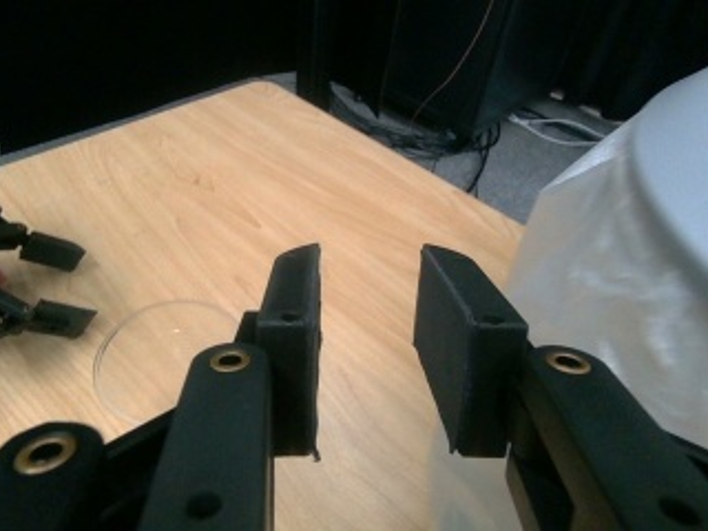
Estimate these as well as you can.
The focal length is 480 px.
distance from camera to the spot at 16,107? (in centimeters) 108.2 centimeters
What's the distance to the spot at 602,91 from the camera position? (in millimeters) 1927 millimeters
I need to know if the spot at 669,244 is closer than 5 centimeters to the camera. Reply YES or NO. NO
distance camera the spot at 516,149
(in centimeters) 175.9 centimeters
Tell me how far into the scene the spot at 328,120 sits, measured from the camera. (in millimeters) 576 millimeters
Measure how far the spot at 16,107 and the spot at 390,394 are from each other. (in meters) 1.211 meters
